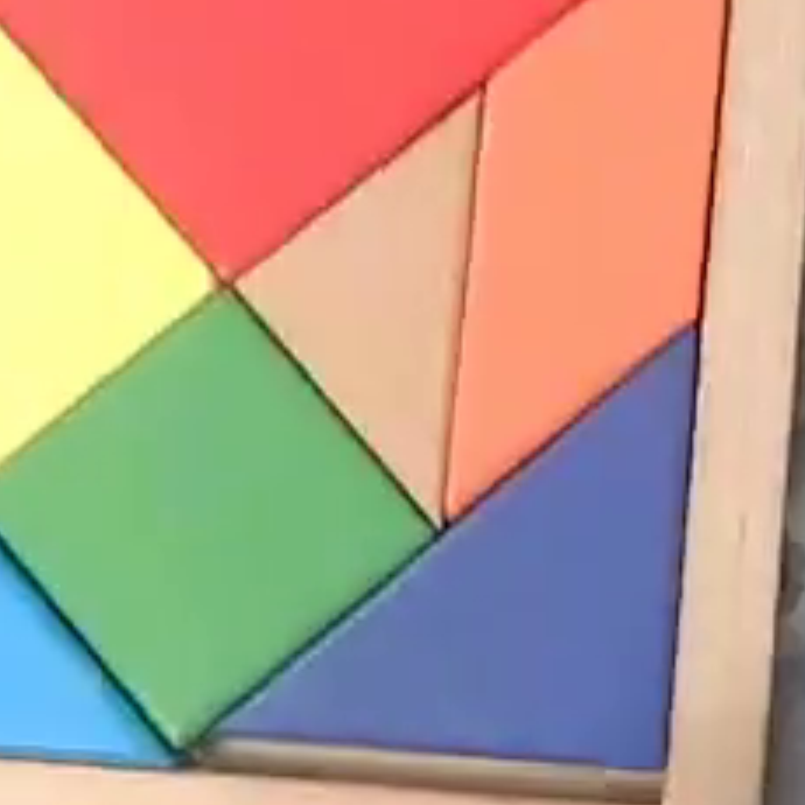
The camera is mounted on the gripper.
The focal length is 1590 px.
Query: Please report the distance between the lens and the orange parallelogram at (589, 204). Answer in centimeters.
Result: 17.2 centimeters.
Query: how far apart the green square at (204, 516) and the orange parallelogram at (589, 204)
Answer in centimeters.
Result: 5.3 centimeters.
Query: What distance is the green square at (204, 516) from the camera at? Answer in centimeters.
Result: 16.8 centimeters.
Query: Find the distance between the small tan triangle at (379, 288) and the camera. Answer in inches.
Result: 6.7 inches.
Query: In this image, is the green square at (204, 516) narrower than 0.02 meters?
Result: No.
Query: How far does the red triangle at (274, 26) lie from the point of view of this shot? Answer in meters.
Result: 0.173 meters.
